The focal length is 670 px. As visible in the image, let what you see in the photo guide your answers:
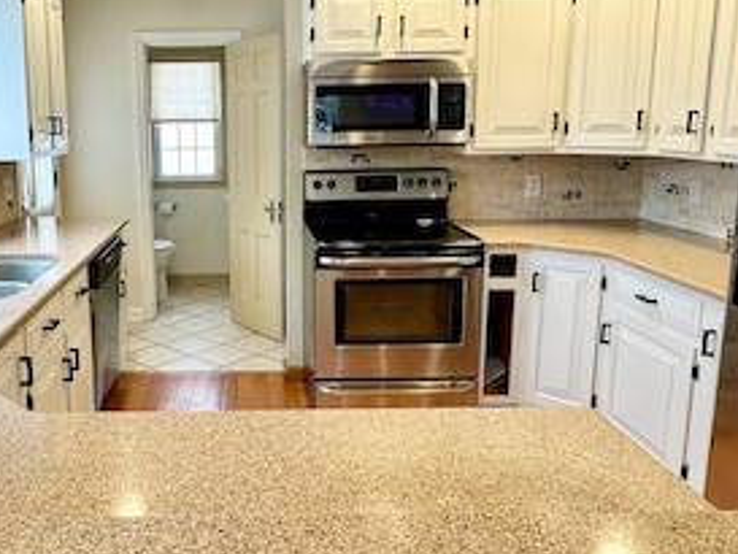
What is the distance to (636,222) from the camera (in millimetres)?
3857

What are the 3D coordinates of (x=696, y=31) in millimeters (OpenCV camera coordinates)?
(1256, -1000, 2927)

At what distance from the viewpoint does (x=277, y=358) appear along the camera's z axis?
13.7 ft

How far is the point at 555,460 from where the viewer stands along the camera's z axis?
119 centimetres

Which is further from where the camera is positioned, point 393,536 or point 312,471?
point 312,471

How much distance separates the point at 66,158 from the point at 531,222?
3.09m

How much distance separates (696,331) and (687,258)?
50cm

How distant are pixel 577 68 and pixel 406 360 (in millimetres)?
1598

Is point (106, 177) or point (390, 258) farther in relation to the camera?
point (106, 177)

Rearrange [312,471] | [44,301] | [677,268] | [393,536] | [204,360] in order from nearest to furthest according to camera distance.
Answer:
[393,536], [312,471], [44,301], [677,268], [204,360]

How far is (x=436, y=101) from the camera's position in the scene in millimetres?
3256

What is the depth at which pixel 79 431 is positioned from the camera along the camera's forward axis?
3.75 ft

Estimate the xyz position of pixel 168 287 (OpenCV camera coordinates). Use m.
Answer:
(-1.81, 0.09, 5.65)

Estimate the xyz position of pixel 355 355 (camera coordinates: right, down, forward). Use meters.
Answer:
(-0.10, 0.35, 3.15)

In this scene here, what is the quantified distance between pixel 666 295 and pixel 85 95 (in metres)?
3.67

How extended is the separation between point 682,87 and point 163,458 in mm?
2724

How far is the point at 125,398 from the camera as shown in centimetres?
347

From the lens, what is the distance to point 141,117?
4343 mm

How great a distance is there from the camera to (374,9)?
3185mm

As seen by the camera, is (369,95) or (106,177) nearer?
(369,95)

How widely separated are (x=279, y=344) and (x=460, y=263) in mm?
1676

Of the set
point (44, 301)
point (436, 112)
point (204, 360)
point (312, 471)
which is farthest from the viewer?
point (204, 360)

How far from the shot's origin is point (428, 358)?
320 cm
